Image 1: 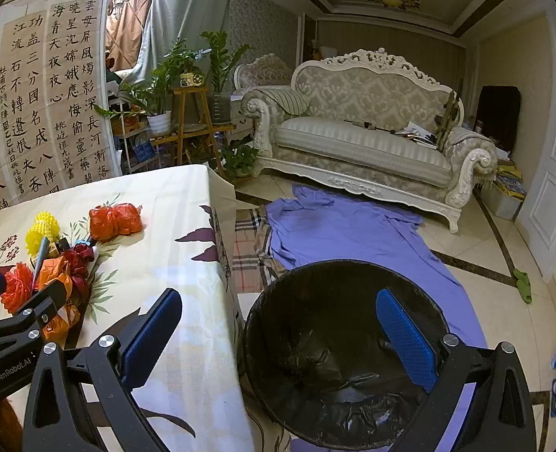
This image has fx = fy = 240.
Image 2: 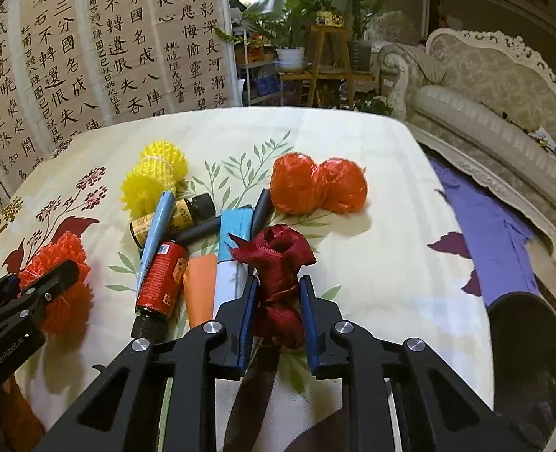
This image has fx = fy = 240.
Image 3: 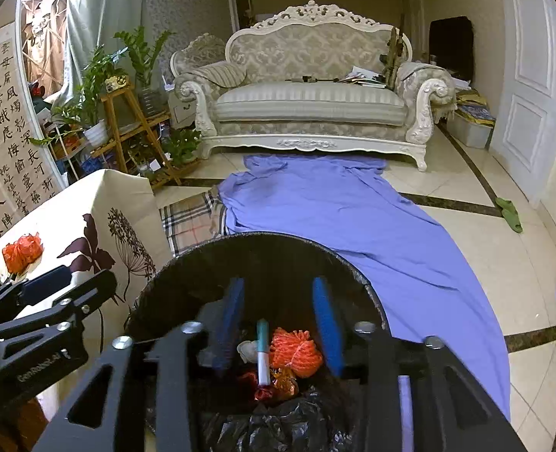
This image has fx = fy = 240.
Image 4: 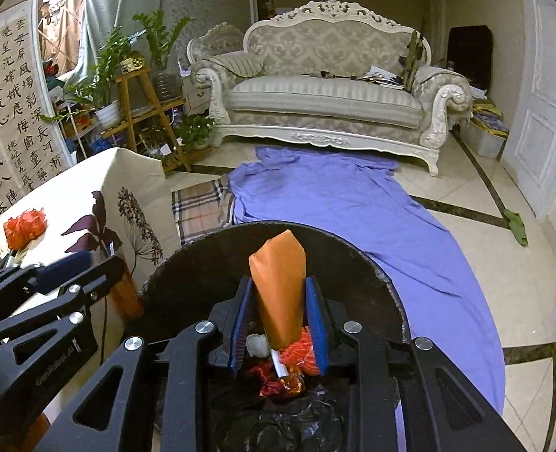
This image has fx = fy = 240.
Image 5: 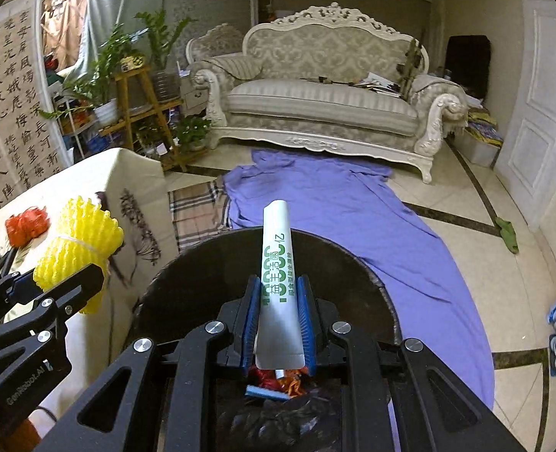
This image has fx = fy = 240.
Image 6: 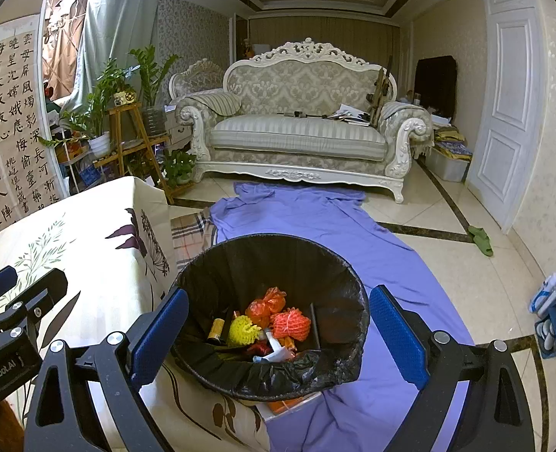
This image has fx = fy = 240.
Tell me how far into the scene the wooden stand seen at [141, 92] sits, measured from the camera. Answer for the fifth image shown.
1.11 metres
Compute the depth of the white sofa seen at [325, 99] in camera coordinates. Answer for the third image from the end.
1.23 metres
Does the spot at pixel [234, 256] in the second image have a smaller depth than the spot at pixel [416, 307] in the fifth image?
yes
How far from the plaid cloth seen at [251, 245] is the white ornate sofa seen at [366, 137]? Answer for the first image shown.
0.99 metres
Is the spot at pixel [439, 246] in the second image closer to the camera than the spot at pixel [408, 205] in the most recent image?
yes
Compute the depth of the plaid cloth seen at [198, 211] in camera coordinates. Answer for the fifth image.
1.19 metres
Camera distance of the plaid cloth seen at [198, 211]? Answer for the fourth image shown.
1.19 metres
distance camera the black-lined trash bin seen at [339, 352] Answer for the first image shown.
0.35 metres
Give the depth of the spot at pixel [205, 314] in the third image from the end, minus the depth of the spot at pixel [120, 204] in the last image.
-0.07 metres
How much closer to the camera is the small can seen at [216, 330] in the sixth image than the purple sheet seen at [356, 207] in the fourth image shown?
0.75 metres
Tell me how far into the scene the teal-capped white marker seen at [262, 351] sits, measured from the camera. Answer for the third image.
0.28 metres
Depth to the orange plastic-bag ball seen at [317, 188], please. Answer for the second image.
0.17 metres
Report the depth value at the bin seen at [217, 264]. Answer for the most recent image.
0.38 metres
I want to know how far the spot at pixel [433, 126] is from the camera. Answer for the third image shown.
1.15 metres
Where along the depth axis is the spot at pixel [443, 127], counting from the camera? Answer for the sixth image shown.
2.02 metres
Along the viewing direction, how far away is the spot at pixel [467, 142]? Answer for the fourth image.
1.71 metres
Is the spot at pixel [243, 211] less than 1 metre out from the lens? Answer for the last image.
no
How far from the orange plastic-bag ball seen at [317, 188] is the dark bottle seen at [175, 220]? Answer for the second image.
0.11 metres
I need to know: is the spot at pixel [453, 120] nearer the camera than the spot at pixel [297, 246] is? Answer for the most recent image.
no
